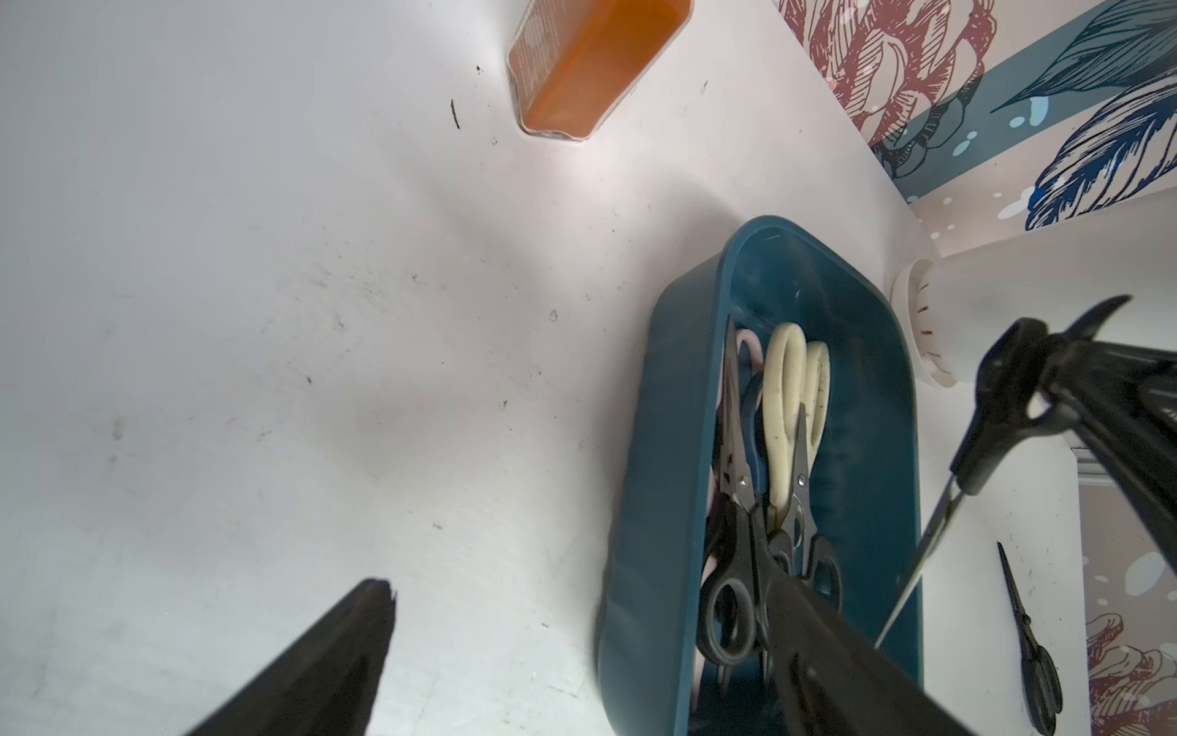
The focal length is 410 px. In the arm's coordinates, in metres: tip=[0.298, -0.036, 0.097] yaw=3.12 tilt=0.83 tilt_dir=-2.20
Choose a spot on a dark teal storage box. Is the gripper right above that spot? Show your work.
Dark teal storage box: at (774, 279)
Going straight down, the gripper lands at: (469, 529)
Error right in the image: about 0.159 m
Error up in the image: about 0.117 m
Image right, in the arm's axes = (cos(yaw), sin(yaw)) = (cos(3.12), sin(3.12)) = (-1.000, 0.022)
Image up, in the arm's axes = (-sin(yaw), cos(yaw)) = (-0.022, -1.000)
Move = error right * image right + error up * image up = 0.159 * (-1.000, 0.022) + 0.117 * (-0.022, -1.000) = (-0.162, -0.114) m
Goal = tip + move = (0.298, -0.036) + (-0.162, -0.114) = (0.136, -0.150) m
Length of the move = sqrt((-0.162)^2 + (-0.114)^2) = 0.198 m
Lined up (within 0.02 m)? 0.198 >= 0.02, so no
